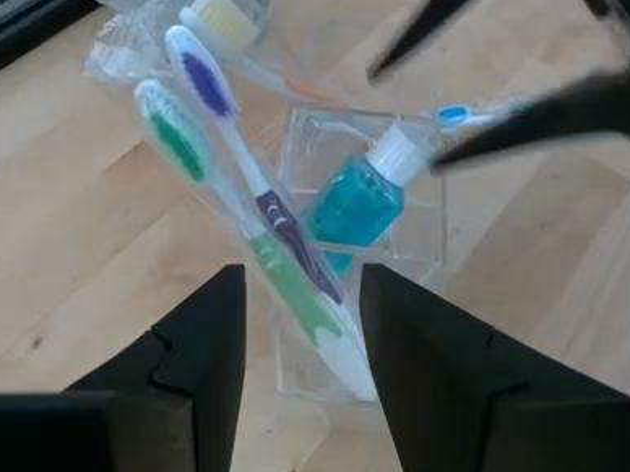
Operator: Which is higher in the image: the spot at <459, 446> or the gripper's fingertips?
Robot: the gripper's fingertips
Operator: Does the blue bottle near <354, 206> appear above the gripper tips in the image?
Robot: yes
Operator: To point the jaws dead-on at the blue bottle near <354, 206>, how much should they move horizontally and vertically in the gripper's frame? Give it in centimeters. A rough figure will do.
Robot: right 4 centimeters, down 4 centimeters
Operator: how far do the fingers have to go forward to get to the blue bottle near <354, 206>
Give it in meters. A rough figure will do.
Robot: 0.13 meters
